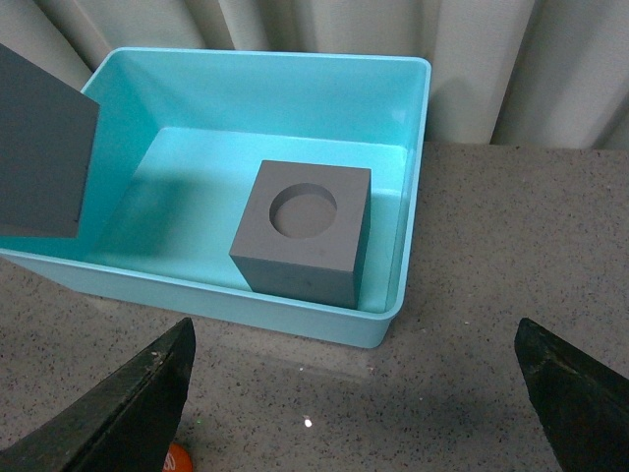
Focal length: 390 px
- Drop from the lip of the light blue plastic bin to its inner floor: 9.9cm
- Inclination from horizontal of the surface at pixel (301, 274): 89°
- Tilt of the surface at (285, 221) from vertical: 86°
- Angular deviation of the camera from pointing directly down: 33°
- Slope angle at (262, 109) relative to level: 87°
